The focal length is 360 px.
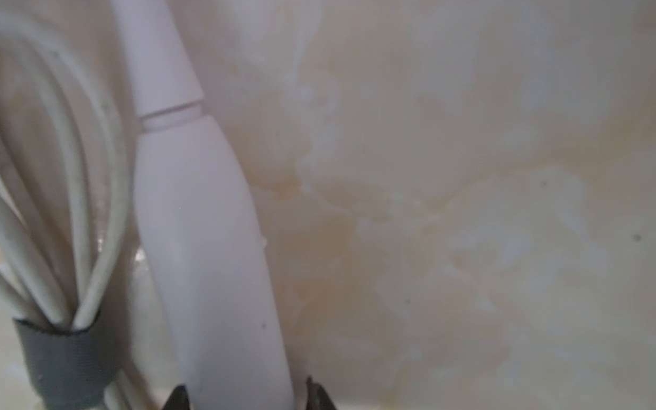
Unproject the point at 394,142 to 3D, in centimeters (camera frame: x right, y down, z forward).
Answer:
(1.3, -1.2, 7.9)

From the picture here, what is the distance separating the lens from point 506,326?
0.100 m

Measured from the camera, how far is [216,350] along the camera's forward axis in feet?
0.217

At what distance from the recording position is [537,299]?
0.322 ft

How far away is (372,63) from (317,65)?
0.011 meters

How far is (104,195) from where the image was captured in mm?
72

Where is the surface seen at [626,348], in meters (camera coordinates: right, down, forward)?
(0.071, 0.033, 0.107)

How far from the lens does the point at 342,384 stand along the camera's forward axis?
9.9 centimetres

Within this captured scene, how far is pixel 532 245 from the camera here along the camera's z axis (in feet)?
0.304

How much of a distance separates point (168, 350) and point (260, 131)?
5.9 cm

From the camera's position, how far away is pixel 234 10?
0.065 metres

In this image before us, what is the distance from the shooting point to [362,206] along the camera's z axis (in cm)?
8.3

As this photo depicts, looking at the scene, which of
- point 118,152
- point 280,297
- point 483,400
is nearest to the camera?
point 118,152

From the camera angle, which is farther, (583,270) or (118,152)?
(583,270)

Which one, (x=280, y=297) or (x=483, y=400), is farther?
(x=483, y=400)

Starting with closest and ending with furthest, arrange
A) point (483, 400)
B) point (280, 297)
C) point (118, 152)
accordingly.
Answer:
point (118, 152) < point (280, 297) < point (483, 400)

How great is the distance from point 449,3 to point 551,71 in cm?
2.4

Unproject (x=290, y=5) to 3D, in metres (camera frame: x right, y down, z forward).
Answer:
(-0.007, -0.035, 0.067)

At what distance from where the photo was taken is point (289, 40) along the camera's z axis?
0.226 ft

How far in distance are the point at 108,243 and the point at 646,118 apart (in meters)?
0.112

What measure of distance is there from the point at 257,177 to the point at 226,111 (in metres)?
0.014

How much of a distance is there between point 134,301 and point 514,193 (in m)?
0.091

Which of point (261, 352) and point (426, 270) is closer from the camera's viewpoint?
point (261, 352)
